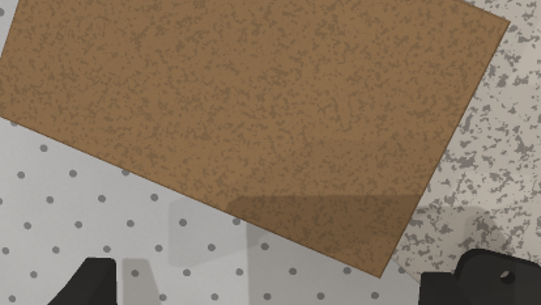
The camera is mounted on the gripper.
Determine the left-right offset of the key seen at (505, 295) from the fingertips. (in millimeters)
Right 66 millimeters.
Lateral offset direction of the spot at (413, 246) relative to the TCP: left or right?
Right.
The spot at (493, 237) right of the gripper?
Yes.
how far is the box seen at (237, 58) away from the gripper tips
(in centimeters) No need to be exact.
6 centimeters.
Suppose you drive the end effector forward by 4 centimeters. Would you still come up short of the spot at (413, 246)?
No.
